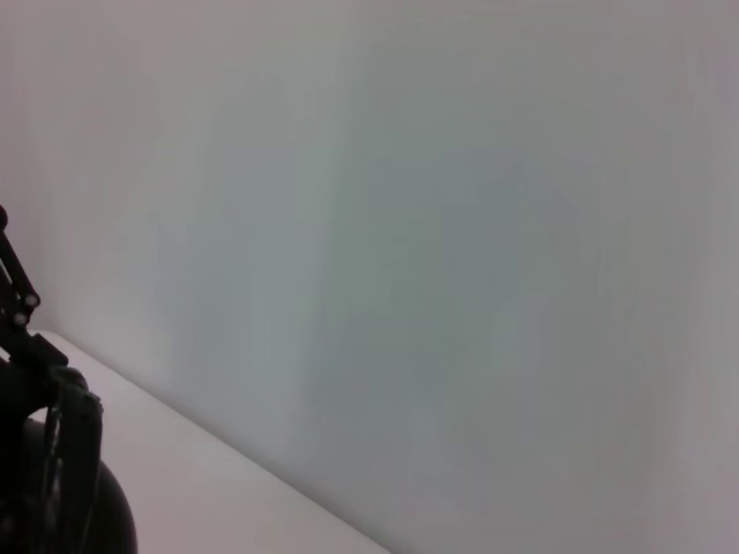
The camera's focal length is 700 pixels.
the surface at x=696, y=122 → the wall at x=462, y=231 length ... 5.3 in
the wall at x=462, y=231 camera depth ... 16.0 in
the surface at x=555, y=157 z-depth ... 14.3 in
